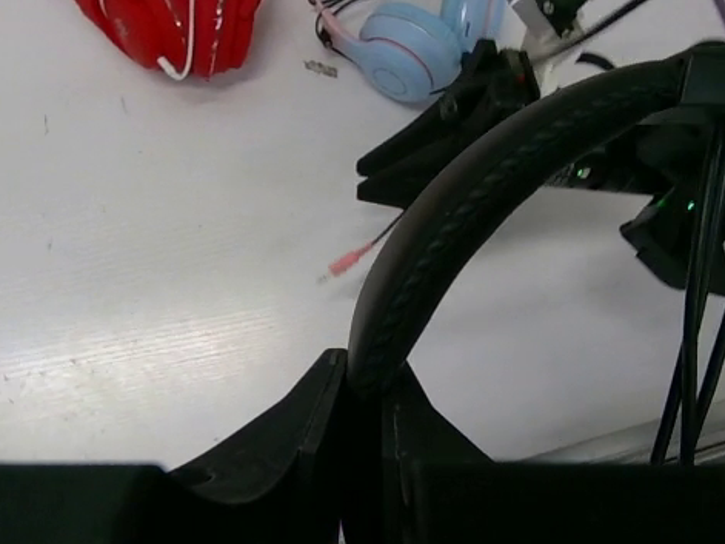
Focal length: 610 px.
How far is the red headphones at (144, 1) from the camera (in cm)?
48.7
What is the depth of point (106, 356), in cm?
48.9
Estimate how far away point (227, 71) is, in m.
0.53
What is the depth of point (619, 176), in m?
0.39
